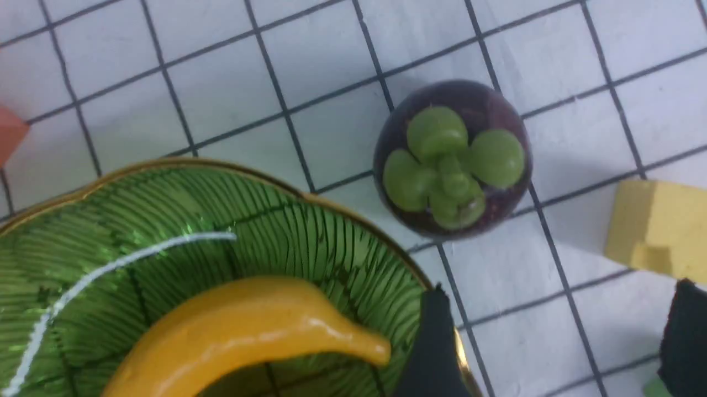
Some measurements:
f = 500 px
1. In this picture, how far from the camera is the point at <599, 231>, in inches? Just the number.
9.3
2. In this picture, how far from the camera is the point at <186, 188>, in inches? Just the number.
9.1
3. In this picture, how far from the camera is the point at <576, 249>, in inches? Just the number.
9.4
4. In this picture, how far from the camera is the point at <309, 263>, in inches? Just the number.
8.9
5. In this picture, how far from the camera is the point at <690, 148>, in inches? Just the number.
9.1
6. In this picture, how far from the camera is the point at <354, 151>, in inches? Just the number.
9.7
